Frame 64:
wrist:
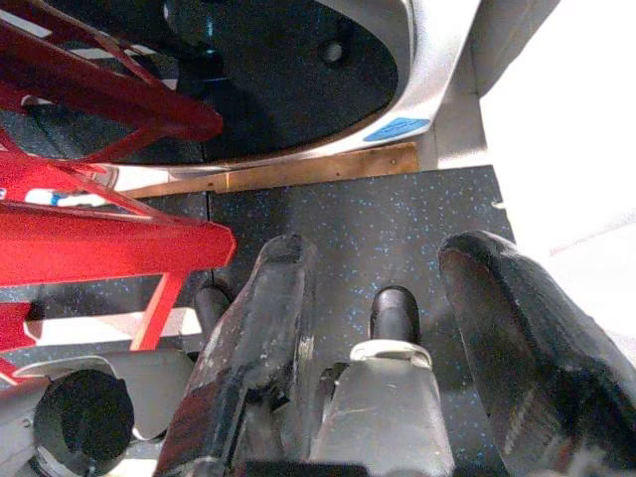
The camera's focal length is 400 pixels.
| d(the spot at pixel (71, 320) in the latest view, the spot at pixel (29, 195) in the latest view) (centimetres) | 24.4 |
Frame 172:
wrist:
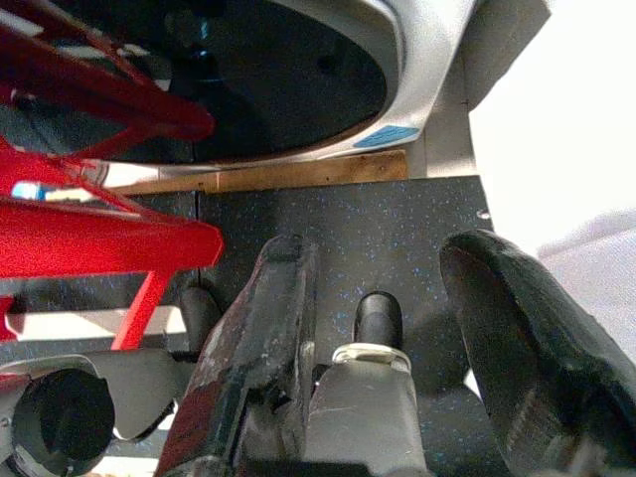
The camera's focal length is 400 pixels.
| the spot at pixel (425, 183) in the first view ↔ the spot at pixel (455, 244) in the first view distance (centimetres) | 55.7 |
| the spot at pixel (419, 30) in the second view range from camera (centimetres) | 27.6 |
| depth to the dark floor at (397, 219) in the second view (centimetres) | 63.1 |
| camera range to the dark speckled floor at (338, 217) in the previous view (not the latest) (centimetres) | 65.0 |
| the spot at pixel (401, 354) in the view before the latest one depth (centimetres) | 29.9 |
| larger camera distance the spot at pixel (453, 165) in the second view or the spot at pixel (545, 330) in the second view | spot at pixel (453, 165) in the second view |
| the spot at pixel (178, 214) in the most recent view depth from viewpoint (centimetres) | 69.6 |
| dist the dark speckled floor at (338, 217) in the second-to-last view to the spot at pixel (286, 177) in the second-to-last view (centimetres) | 12.4 |
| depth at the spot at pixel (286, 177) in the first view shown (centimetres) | 69.7 |
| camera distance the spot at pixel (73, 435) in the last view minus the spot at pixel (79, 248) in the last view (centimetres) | -12.5 |
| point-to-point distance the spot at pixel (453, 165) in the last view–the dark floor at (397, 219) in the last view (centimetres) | 17.9 |
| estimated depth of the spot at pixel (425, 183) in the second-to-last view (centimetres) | 62.5 |
